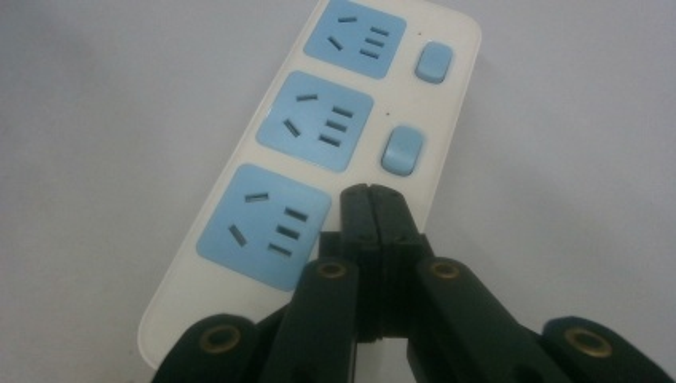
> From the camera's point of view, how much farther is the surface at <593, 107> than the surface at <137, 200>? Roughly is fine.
The surface at <593, 107> is farther by 27 mm.
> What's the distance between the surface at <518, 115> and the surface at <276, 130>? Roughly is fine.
I get 119 mm.
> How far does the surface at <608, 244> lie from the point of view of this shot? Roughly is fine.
It's 147 mm away.
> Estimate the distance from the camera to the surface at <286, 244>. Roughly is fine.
It's about 111 mm away.
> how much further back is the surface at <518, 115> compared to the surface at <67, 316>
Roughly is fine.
It's 40 mm farther away.
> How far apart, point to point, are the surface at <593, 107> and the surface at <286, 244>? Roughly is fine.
The distance is about 167 mm.
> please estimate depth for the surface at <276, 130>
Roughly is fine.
It's 125 mm away.
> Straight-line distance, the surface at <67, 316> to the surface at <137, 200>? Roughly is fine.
They're about 49 mm apart.
